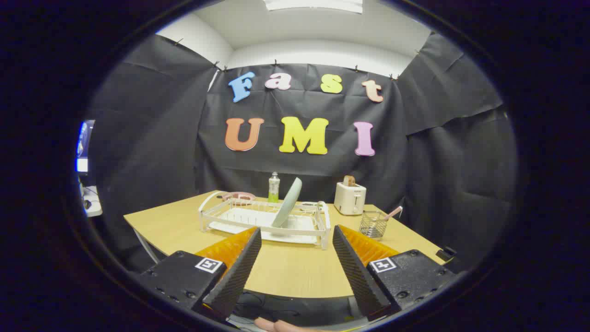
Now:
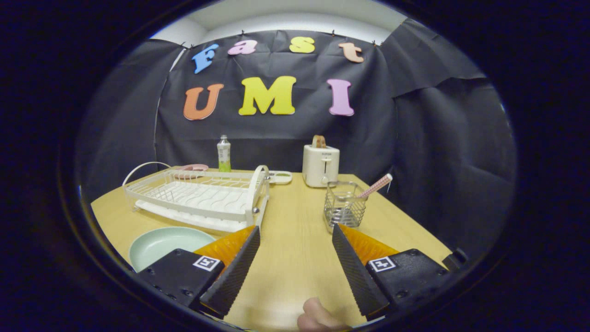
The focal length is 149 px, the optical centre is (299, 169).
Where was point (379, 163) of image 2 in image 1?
[393, 194]
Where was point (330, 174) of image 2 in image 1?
[359, 206]
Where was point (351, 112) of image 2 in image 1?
[372, 153]
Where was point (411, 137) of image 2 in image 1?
[419, 171]
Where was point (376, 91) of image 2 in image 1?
[392, 131]
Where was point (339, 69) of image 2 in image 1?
[362, 110]
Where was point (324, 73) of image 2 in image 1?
[351, 115]
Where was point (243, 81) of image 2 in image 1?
[282, 119]
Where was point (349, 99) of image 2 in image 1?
[371, 141]
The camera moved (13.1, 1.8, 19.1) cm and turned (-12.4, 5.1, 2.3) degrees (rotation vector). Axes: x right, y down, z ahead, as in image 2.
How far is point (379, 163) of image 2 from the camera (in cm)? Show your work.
Same point in image 1: (393, 194)
Lens distortion: too large to triangulate
Depth by eye ≈ 88.6 cm
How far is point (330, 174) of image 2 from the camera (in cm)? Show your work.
Same point in image 1: (359, 206)
Lens distortion: too large to triangulate
Depth by eye ≈ 55.7 cm
